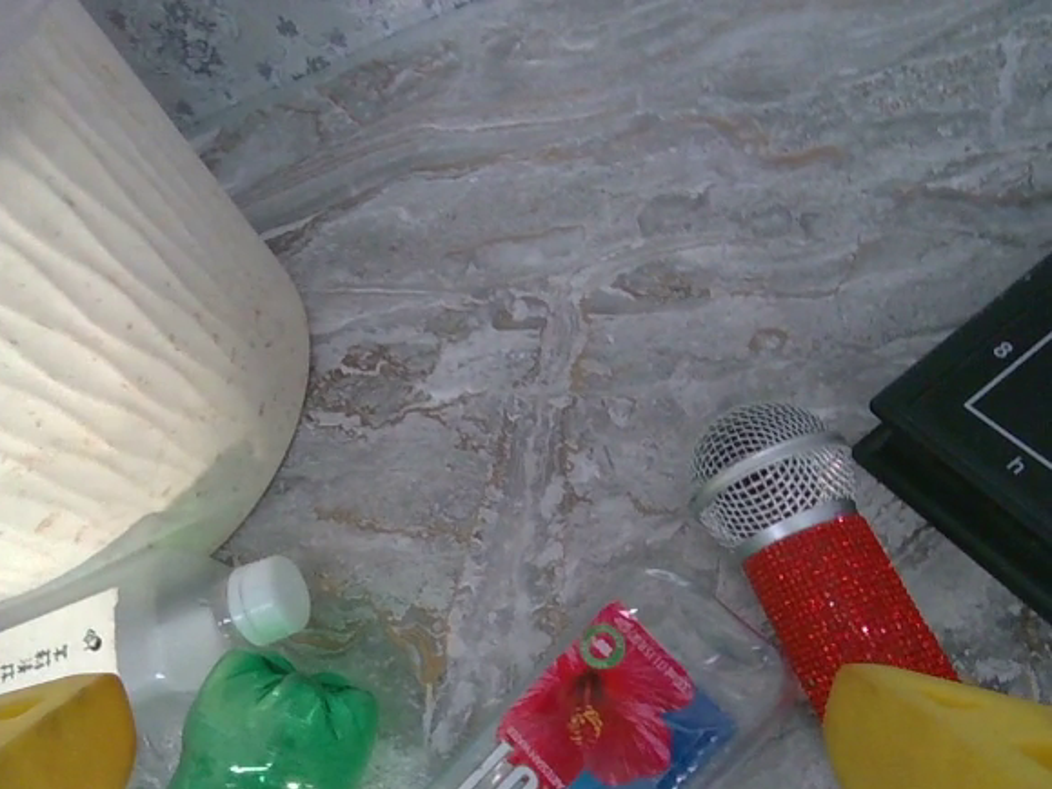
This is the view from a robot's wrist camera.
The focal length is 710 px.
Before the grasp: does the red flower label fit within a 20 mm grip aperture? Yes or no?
No
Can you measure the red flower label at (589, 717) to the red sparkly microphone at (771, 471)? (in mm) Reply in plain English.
The real-world distance between the red flower label at (589, 717) and the red sparkly microphone at (771, 471) is approximately 87 mm.
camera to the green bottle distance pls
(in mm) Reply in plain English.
From where the picture was taken, the green bottle is about 219 mm away.
